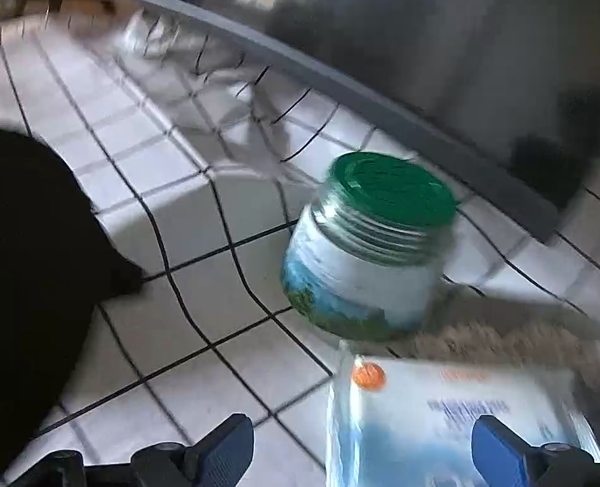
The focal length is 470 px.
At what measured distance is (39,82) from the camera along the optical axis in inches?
13.52

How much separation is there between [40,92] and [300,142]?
0.223 m

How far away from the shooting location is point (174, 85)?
0.372 meters

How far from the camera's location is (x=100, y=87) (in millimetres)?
330

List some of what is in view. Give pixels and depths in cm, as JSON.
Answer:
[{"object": "pale blue tissue pack", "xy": [418, 434], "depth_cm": 18.4}, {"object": "green-lidded jar", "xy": [373, 250], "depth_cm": 20.6}]

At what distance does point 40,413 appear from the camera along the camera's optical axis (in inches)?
7.16

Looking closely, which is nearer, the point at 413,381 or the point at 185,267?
the point at 413,381

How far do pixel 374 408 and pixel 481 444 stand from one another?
93mm

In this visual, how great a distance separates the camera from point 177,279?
0.249 metres

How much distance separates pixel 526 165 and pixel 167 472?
18.6 centimetres

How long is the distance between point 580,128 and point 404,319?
12.3 cm

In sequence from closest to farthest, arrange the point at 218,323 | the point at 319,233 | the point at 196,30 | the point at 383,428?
the point at 383,428
the point at 319,233
the point at 218,323
the point at 196,30

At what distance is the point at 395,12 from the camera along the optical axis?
0.730 feet

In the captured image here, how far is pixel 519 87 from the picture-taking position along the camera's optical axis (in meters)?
0.185

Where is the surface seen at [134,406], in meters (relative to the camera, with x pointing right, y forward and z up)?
(-0.079, 0.200, -0.073)

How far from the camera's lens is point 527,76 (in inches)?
7.12

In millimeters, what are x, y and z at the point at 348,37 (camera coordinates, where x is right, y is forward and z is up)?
(25, 248, 118)
